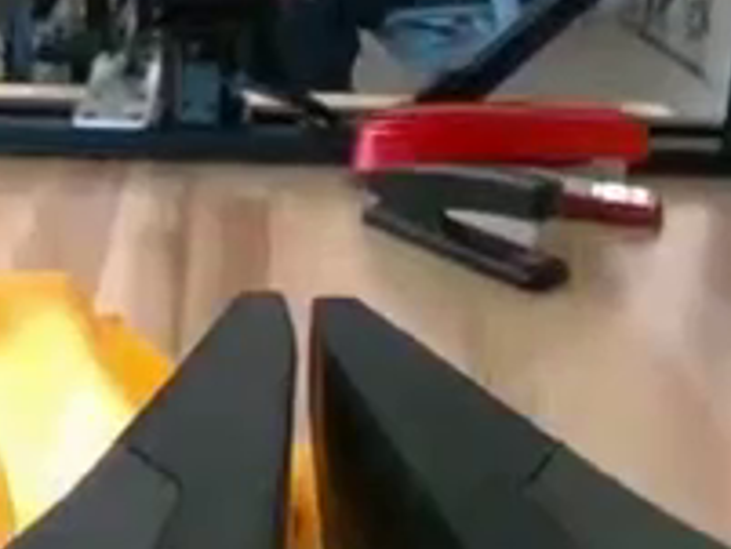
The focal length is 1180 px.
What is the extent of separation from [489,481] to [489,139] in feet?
2.09

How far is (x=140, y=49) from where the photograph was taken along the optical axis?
0.80 metres

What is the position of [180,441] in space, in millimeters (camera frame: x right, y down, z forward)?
(-12, 11, 76)

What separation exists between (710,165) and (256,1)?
0.32 meters

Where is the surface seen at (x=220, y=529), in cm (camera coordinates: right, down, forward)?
(-0.8, 1.4, 6.5)

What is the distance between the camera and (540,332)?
1.890 ft

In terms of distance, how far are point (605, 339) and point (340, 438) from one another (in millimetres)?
495

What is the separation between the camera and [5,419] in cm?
34.8

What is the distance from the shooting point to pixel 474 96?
0.77 metres

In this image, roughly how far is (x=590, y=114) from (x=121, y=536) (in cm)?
67.2

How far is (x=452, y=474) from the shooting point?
2.90 inches

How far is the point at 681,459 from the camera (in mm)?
486

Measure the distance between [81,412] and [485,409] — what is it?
27.8 centimetres

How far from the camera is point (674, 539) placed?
6.8cm

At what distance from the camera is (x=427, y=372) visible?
9.0cm

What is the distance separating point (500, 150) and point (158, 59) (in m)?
0.24

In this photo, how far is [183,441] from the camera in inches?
2.97

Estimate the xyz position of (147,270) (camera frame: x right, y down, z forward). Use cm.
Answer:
(-11.3, -0.2, 60.4)
